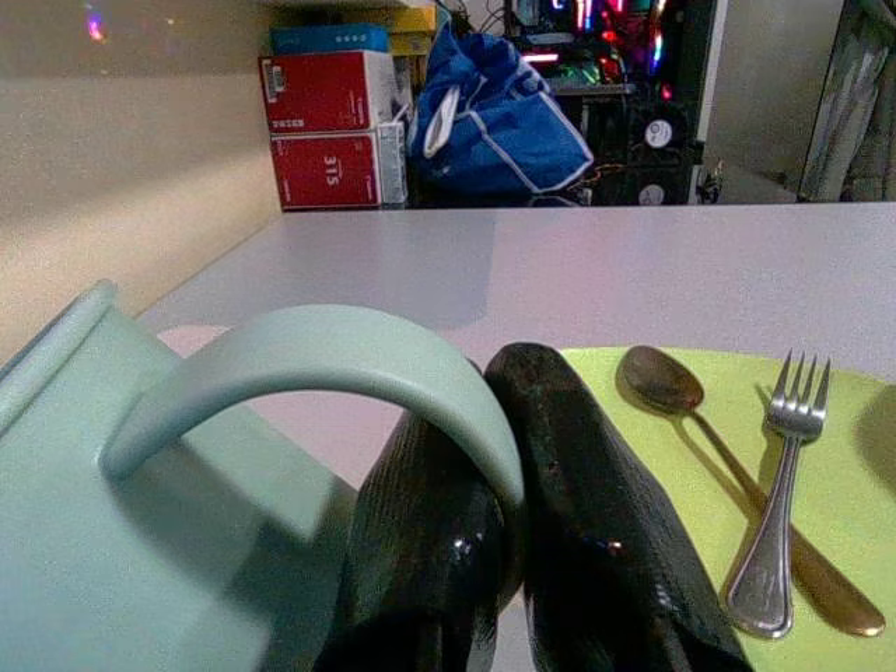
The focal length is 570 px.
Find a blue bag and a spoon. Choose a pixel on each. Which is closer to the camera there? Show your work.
Blue bag: pixel (497, 105), depth ≈ 86.6 cm
Spoon: pixel (700, 422), depth ≈ 28.2 cm
Depths: 28.2 < 86.6
Closer: spoon
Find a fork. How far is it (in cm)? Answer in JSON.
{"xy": [777, 506], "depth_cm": 22.0}
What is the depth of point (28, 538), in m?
0.062
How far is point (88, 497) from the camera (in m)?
0.067
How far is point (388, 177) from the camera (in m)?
0.857
